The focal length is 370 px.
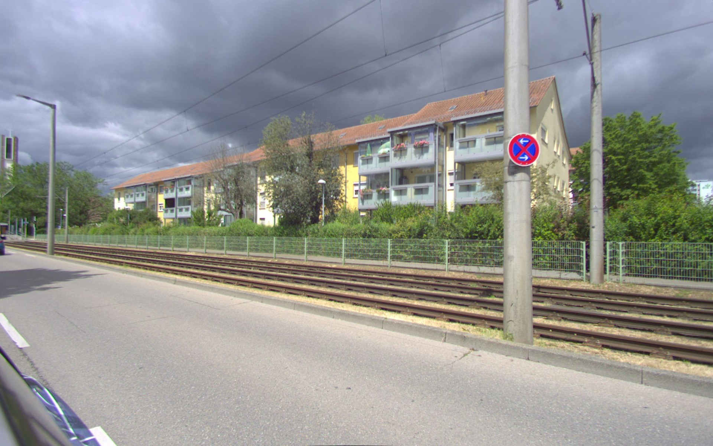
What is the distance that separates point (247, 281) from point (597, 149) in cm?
4092

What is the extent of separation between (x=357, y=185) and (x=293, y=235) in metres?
10.7

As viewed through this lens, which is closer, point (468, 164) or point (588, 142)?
point (468, 164)

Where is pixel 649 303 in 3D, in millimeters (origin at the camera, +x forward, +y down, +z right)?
(7885, 1696, 6360)

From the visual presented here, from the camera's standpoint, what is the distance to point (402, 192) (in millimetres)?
25096

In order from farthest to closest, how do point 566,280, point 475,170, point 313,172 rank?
point 475,170
point 313,172
point 566,280

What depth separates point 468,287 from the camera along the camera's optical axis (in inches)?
409

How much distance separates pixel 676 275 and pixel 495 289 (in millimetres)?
5479

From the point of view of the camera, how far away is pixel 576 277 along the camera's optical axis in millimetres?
11209

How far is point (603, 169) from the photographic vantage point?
3801cm

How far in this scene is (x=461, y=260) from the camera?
1523 cm

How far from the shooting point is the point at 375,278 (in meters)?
12.4

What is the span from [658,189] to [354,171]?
73.6ft

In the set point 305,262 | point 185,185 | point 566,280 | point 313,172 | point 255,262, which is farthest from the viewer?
point 185,185

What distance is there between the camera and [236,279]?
41.7 feet

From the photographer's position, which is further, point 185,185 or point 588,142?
point 185,185

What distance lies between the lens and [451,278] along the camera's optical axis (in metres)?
11.4

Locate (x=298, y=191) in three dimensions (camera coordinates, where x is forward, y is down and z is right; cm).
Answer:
(2067, -164, -293)

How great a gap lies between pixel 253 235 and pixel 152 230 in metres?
16.7

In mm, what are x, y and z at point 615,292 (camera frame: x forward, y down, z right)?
(8656, 1613, 6191)

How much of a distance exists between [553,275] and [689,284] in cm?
332

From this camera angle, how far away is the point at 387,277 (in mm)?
13118

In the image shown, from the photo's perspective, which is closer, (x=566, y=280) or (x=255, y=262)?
(x=566, y=280)
